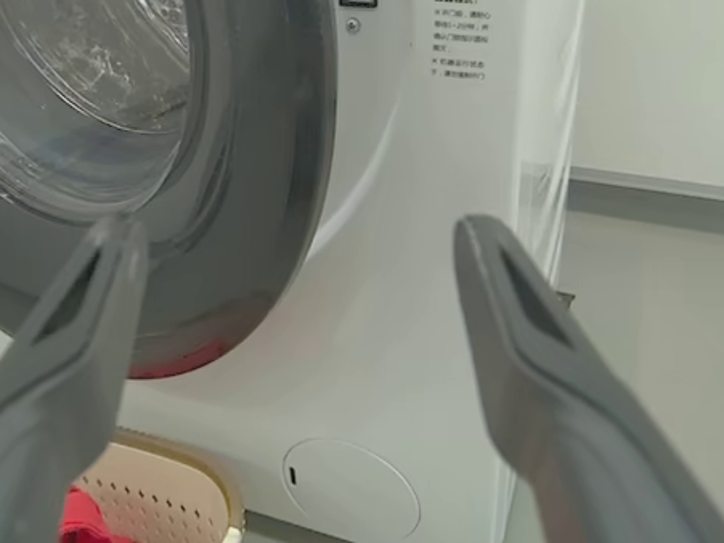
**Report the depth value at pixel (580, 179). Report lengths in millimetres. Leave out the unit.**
1124

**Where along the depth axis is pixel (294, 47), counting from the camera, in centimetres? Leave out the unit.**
31.7

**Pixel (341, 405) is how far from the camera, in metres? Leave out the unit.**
0.572

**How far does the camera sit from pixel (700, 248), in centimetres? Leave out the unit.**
108.0

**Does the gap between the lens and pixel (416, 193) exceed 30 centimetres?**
Yes.

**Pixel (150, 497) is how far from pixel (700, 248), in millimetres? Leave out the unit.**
789

